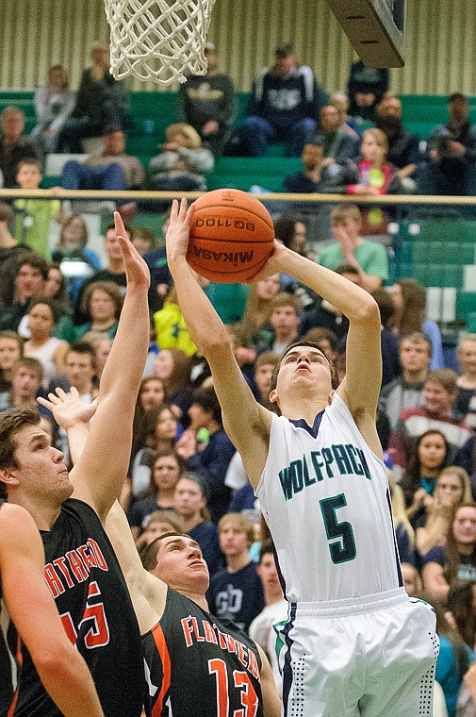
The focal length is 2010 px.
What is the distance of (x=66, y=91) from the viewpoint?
884 inches

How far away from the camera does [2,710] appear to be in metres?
5.86

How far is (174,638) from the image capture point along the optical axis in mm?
7618

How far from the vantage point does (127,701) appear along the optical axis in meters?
6.62

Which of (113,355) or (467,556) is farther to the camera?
(467,556)

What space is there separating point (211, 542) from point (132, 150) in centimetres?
1077

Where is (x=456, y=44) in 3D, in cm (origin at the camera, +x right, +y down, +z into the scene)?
(272, -390, 2500)

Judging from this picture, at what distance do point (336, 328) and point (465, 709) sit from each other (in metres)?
4.97

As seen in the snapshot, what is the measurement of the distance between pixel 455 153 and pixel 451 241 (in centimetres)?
301

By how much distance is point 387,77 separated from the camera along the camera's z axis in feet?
72.5

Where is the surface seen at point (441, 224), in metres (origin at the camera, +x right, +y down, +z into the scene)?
(1.65, -1.09, 16.26)

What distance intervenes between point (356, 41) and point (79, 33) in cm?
1901

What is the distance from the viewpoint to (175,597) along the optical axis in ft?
26.0

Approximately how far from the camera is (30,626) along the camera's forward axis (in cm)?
537

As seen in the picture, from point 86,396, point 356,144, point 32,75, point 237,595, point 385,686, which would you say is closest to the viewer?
point 385,686

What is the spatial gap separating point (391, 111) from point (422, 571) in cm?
825

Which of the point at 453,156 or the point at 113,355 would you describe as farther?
the point at 453,156

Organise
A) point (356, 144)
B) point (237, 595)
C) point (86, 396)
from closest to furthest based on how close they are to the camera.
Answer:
point (237, 595), point (86, 396), point (356, 144)

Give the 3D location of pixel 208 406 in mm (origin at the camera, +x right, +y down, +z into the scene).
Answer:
(-216, 353, 14874)

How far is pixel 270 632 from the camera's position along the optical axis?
11.9 m

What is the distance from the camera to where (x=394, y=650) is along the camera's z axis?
6.89 metres

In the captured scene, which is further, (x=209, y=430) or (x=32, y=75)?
(x=32, y=75)

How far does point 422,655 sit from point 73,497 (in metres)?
1.32
